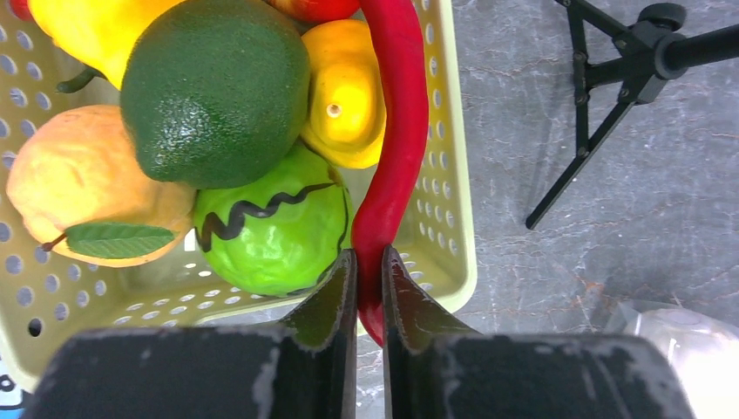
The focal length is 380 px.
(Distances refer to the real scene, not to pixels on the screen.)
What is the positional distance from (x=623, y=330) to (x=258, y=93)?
1.089 feet

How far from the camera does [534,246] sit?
0.922ft

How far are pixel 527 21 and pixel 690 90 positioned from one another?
143mm

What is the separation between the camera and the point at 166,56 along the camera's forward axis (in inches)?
4.80

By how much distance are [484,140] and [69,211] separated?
0.232m

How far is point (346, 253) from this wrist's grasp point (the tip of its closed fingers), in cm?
1.8

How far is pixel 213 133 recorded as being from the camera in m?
0.126

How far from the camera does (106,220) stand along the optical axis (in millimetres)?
151

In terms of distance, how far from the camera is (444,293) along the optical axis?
0.185m

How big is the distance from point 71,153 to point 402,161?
132 mm

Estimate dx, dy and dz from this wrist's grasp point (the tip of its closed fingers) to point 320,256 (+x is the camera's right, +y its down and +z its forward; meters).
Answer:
(-0.024, 0.003, 0.029)

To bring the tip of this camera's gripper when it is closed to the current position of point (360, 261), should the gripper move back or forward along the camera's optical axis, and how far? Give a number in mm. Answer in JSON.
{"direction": "back", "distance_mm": 21}

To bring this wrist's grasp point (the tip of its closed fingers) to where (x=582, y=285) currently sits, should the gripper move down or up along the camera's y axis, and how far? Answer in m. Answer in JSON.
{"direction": "down", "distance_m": 0.040}

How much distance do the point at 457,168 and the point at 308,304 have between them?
0.353 ft

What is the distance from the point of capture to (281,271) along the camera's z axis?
6.84 inches

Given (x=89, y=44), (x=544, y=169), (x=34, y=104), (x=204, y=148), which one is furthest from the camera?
(x=544, y=169)

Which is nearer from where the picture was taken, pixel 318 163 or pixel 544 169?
pixel 318 163

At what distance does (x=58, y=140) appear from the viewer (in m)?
0.149

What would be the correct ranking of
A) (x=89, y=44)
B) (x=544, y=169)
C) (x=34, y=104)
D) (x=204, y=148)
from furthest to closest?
(x=544, y=169)
(x=34, y=104)
(x=89, y=44)
(x=204, y=148)

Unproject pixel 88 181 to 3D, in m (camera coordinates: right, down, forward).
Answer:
(-0.114, -0.012, 0.148)

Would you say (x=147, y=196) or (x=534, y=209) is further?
(x=534, y=209)

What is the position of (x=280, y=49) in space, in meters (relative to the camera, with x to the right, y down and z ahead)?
(-0.034, -0.057, 0.132)

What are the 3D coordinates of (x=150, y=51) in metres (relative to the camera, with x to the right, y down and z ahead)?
(-0.074, -0.052, 0.123)

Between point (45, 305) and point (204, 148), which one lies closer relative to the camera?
point (204, 148)

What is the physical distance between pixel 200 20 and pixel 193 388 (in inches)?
5.16

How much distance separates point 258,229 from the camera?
0.547 feet

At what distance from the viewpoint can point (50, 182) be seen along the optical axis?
0.147 meters
